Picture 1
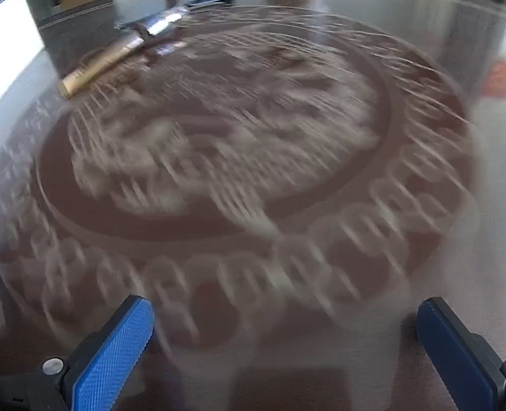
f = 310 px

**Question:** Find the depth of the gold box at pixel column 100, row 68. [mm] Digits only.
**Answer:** 235

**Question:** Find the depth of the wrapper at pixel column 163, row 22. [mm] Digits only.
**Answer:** 250

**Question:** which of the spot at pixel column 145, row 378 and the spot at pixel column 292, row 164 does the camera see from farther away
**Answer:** spot at pixel column 292, row 164

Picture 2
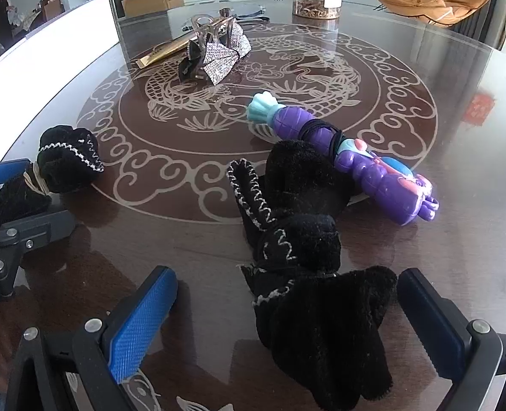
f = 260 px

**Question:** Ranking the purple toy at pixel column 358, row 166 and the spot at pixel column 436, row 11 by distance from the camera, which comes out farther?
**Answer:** spot at pixel column 436, row 11

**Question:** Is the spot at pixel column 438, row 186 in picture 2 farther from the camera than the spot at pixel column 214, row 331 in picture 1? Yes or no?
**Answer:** Yes

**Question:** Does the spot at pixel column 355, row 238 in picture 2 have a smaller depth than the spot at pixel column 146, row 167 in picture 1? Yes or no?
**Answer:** Yes

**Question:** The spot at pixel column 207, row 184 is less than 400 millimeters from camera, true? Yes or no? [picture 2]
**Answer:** Yes

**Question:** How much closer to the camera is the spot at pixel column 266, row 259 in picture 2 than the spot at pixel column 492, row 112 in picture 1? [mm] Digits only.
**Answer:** 78

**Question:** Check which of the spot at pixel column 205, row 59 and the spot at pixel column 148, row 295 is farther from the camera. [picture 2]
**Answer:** spot at pixel column 205, row 59

